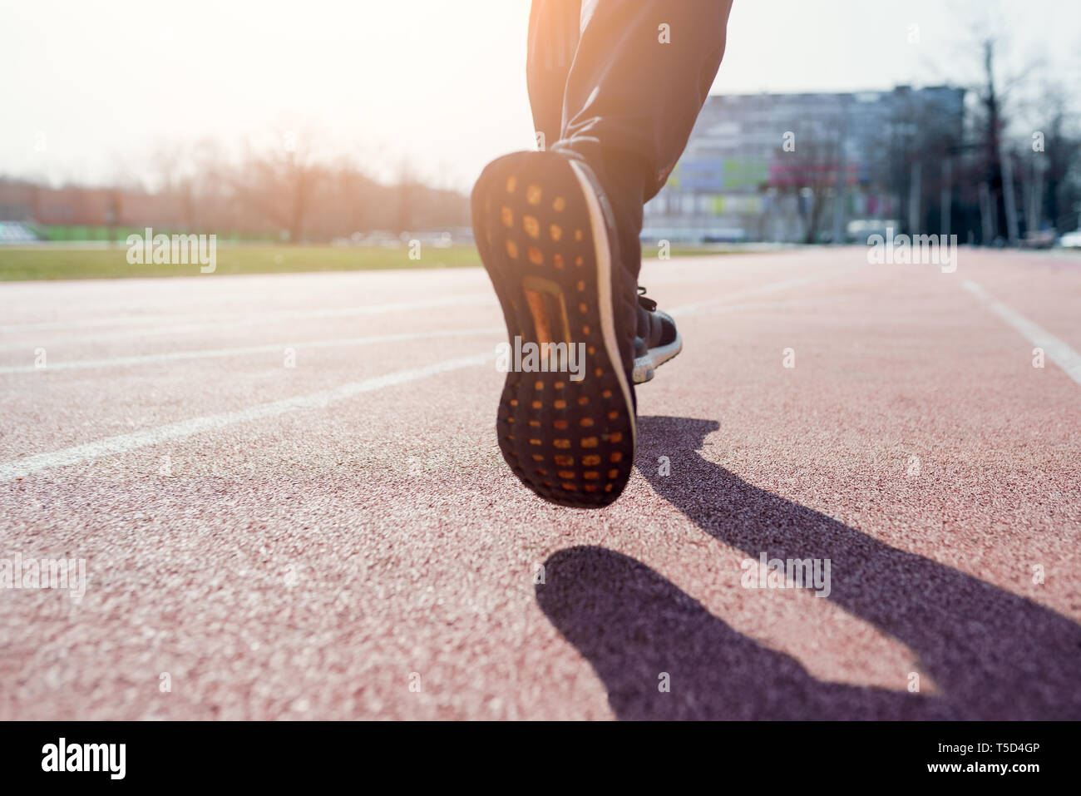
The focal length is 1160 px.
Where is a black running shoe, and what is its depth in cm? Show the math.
Location: (570, 313)
Endpoints: (537, 155), (586, 505)
Size in pixels = √((586 - 537)² + (505 - 155)²) = 353 px
Real size ≈ 27.0 cm
Distance from the camera = focal length × real size / size in pixels = 1160 × 27.0 / 353 = 88.7 cm
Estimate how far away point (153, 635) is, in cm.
79.5
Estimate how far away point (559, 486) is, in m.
0.879
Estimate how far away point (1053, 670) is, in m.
0.770
